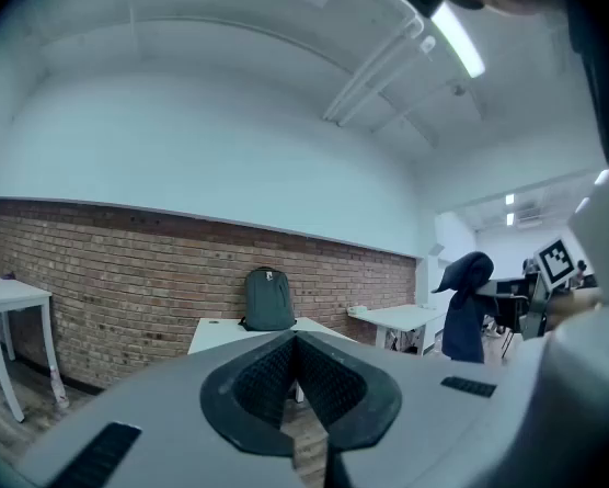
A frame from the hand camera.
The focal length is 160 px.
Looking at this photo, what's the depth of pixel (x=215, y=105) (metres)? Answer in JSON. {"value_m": 1.021}
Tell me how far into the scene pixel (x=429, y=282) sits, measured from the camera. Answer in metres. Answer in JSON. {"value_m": 2.079}
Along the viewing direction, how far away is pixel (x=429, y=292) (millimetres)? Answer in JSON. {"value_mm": 2055}
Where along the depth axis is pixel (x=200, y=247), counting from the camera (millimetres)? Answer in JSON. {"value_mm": 997}
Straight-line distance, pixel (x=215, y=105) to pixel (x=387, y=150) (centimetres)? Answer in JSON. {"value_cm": 219.2}
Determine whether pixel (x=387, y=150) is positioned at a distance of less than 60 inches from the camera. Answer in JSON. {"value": false}
